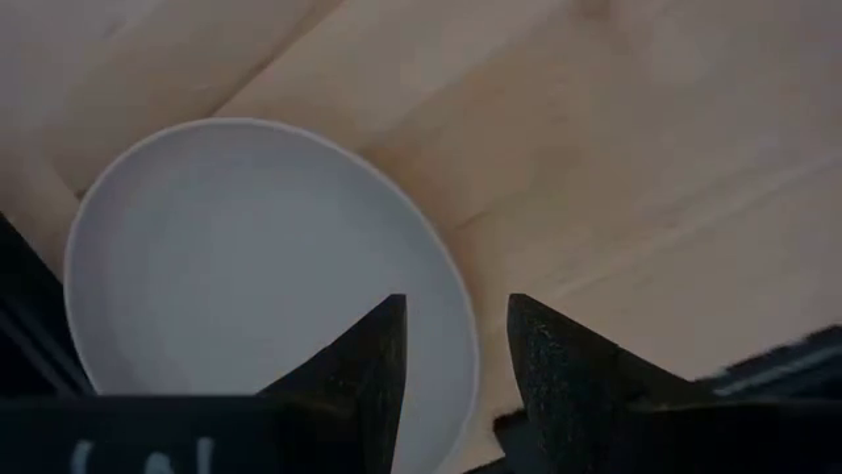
L/R of the pale grey plate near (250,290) w.r.t. gripper ... left
the pale grey plate along-axis distance ahead of gripper ... 9 centimetres
